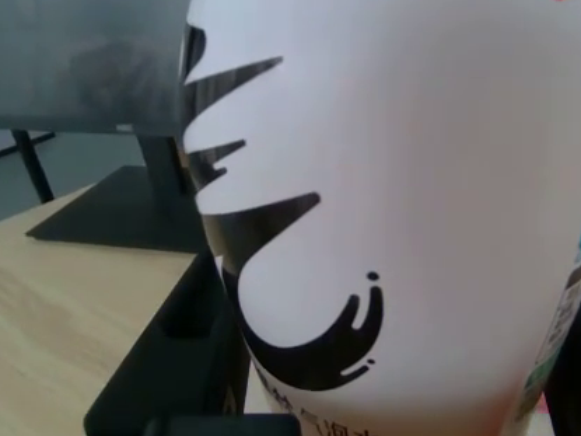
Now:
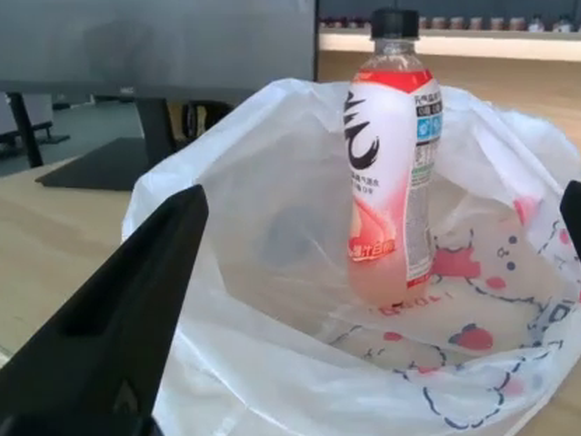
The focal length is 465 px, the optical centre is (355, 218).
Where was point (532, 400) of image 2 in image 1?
out of view
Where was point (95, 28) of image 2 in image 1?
[84, 54]
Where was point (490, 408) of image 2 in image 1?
out of view
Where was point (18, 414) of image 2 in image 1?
on the gripper
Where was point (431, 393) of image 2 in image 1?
out of view
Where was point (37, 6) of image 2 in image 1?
[13, 28]
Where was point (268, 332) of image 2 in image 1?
out of view
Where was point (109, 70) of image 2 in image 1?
[103, 104]
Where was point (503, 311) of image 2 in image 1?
out of view
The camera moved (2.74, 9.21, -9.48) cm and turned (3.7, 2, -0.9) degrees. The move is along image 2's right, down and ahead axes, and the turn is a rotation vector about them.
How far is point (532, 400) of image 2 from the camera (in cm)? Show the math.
Same point in image 1: out of view, so can't triangulate
Depth ≈ 23.8 cm
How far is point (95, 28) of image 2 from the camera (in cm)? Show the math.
Same point in image 1: (84, 54)
Lens distortion: small
Corrected for the turn = (84, 54) rotated by (-3.7, -2, 0.9) degrees = (70, 80)
Parallax in y = 80 − 28 = 52 px
Pixels from centre = 80 − 218 = -138 px
Depth = (focal length × move down − pixels from centre × move ahead) / parallax = (465 × 9.21 − (-138) × (-9.48)) / 52 = (4282.65 − 1308.24) / 52 = 2974.41 / 52 = 57.2 cm
